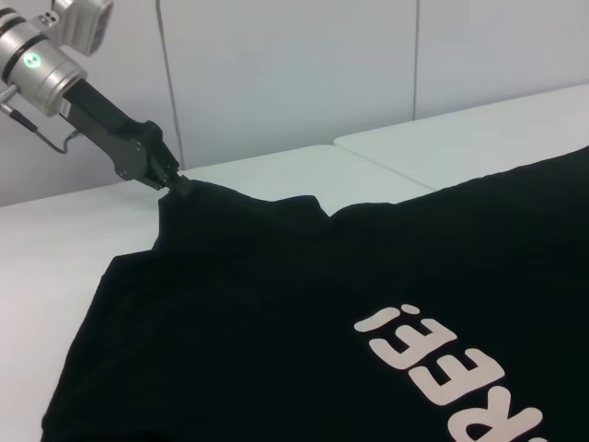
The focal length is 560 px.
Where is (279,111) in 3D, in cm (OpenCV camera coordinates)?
(-3.0, -16.0, 80.7)

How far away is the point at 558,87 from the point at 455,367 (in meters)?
0.820

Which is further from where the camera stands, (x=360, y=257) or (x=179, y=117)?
(x=179, y=117)

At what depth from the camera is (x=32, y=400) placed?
35.5cm

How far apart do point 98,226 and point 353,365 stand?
34.9cm

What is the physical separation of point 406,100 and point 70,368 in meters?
0.670

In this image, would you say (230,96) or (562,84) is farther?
(562,84)

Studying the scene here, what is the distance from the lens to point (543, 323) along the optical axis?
389 mm

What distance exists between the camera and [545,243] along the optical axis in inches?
19.37

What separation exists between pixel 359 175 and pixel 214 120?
0.228 m

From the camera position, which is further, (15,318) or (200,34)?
(200,34)

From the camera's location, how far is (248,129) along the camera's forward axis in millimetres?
798

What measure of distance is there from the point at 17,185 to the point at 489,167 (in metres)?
0.588

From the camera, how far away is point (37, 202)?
0.672 meters

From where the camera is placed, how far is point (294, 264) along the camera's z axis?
479mm

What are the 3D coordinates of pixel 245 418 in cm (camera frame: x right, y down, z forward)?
(-3.2, 11.3, 32.4)

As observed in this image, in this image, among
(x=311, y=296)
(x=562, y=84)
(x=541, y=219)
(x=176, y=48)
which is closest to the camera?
(x=311, y=296)

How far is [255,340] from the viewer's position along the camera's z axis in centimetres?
39.1

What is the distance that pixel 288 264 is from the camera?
0.480 m

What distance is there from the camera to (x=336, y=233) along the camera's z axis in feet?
1.730

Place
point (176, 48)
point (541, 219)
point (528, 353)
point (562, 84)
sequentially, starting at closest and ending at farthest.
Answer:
point (528, 353), point (541, 219), point (176, 48), point (562, 84)

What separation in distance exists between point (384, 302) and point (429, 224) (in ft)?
0.461

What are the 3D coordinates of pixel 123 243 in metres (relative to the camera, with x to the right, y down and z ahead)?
(-0.173, 0.021, 0.550)
